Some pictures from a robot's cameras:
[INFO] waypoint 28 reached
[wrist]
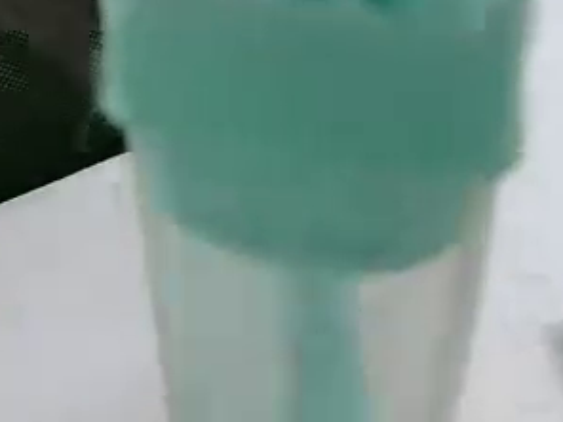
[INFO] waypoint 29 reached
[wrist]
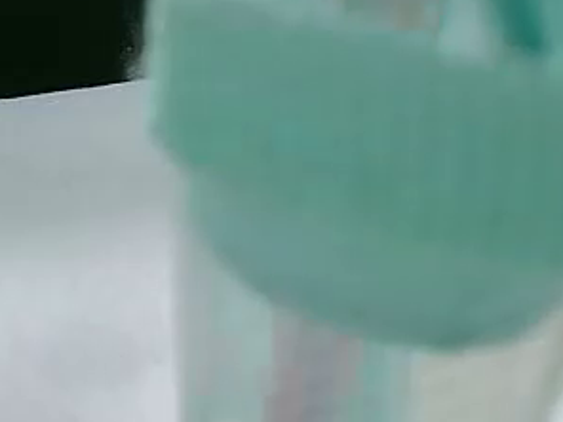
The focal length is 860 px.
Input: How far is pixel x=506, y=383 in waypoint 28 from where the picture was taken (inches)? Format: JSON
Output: {"value_in": 12.0}
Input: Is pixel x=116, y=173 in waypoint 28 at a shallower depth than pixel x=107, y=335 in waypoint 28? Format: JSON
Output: {"value": false}
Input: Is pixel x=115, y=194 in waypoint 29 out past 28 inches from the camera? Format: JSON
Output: {"value": false}
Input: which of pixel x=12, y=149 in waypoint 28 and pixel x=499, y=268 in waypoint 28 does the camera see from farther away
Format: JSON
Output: {"value": "pixel x=12, y=149 in waypoint 28"}
